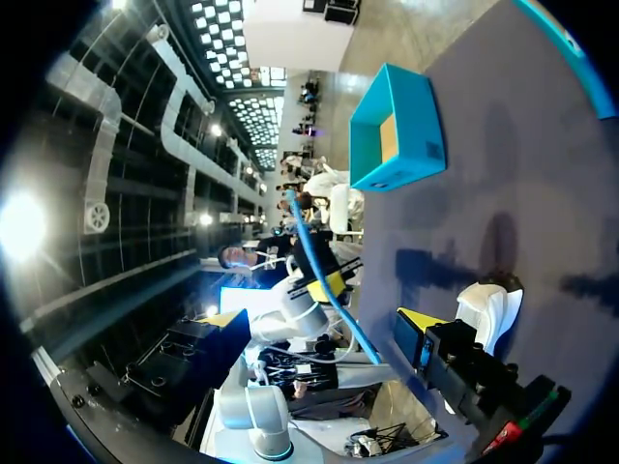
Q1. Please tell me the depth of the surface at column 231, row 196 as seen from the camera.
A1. 710cm

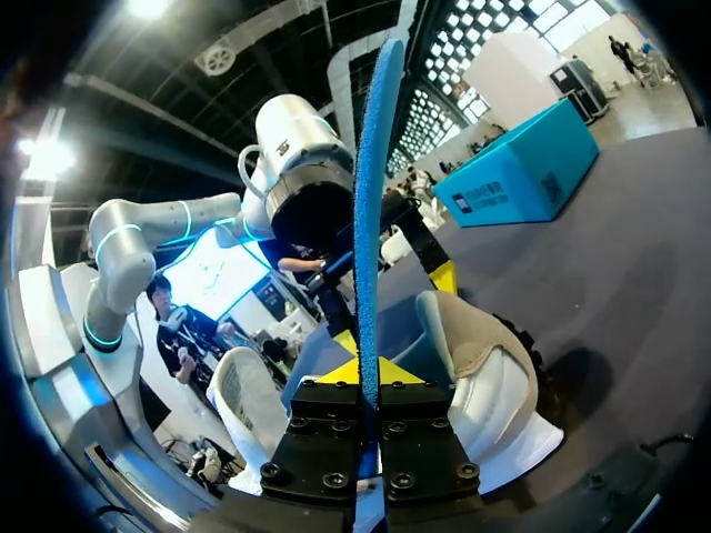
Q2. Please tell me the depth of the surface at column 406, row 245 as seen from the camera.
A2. 161cm

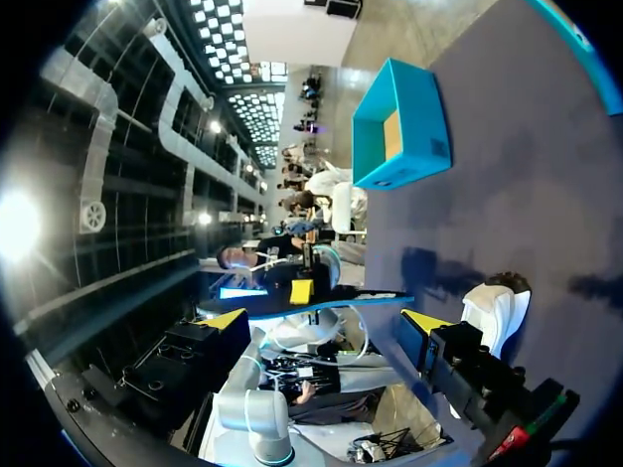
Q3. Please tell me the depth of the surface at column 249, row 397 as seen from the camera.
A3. 36cm

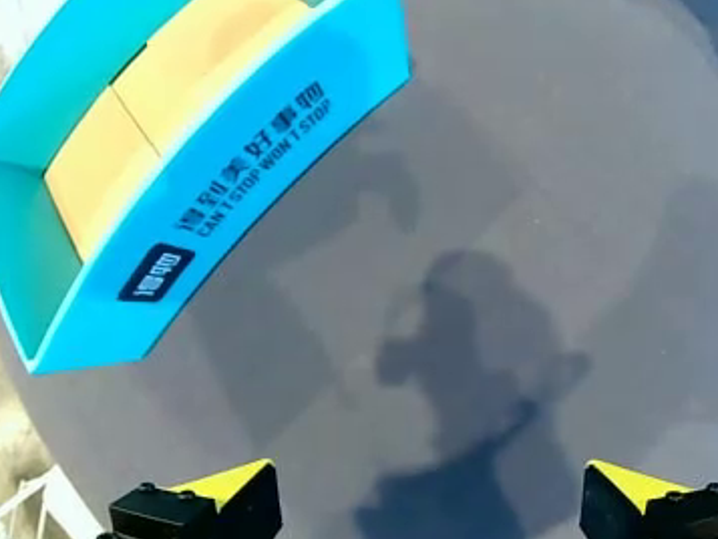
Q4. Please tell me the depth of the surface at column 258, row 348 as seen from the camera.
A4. 35cm

